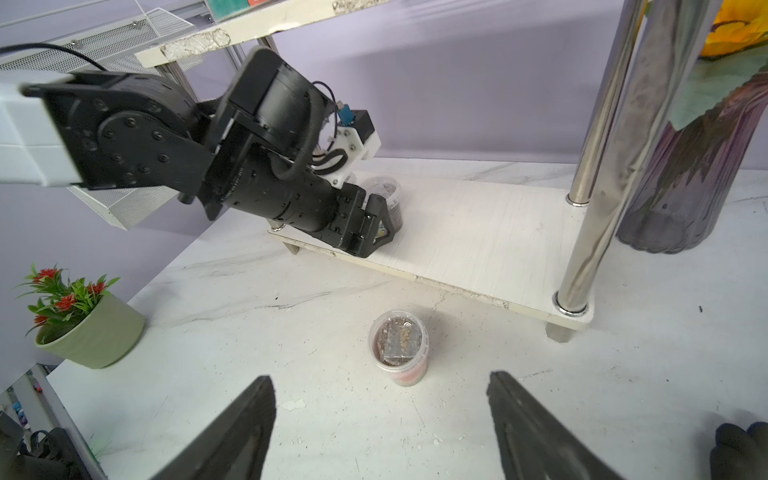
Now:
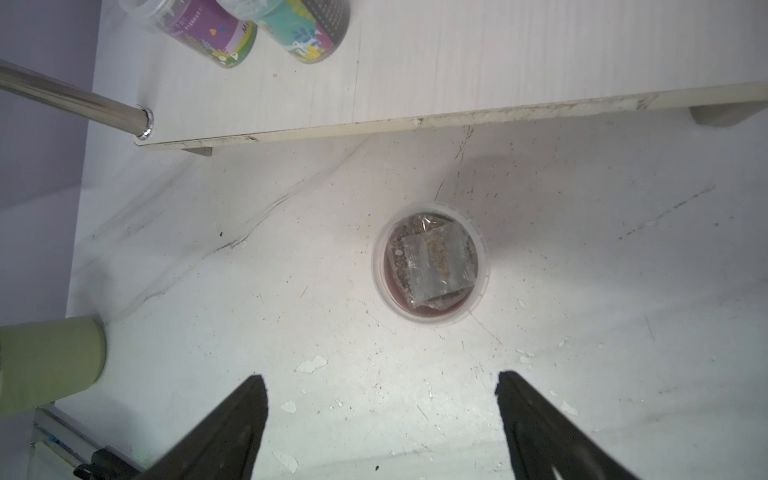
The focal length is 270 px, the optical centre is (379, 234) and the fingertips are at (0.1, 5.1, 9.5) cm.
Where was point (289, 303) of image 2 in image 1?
[298, 356]
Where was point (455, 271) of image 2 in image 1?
[410, 348]
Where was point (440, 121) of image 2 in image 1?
[425, 281]
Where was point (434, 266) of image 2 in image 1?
[400, 343]
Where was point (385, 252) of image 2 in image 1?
[376, 334]
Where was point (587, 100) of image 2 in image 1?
[484, 295]
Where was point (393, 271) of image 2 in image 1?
[378, 339]
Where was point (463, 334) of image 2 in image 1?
[403, 413]
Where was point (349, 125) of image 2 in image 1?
[384, 266]
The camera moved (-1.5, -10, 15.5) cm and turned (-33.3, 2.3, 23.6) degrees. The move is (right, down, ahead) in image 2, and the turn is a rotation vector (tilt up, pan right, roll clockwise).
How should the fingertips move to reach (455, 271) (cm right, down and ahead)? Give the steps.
Same point in image 1: (410, 348)
Lens distortion: small, but non-square pixels can throw off triangulation
Estimated depth ≈ 15.4 cm
Right of the camera = (x − centre x) × depth ÷ focal length = (455 − 379) × 15.4 ÷ 270 = 4.3 cm
Down from the camera = (y − centre y) × depth ÷ focal length = (271 − 234) × 15.4 ÷ 270 = 2.1 cm
Offset = (right, down, depth) − fingertips = (4.3, 2.1, 15.4) − (0.1, 5.1, 9.5) = (4.2, -3.0, 5.9) cm
Is that point where the fingertips would close? no
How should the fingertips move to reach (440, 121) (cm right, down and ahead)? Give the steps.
Same point in image 1: (425, 281)
Lens distortion: small
Corrected for the turn = (425, 281) rotated by (33.3, -2.3, -23.6) degrees = (399, 99)
Shift in x = 399 − 440 = -41 px
Pixels from centre = 399 − 379 = 20 px
Depth = (focal length × move right − pixels from centre × move ahead) ÷ shift = (270 × (-1.5) − 20 × 15.5) ÷ (-41) = (-405 − 310) ÷ (-41) = -715 ÷ (-41) = 17.4 cm
Right of the camera ≈ 3.9 cm
Down from the camera ≈ -6.8 cm
Offset = (right, down, depth) − fingertips = (3.9, -6.8, 17.4) − (0.1, 5.1, 9.5) = (3.8, -11.9, 7.9) cm
Is that point where the fingertips would close? no
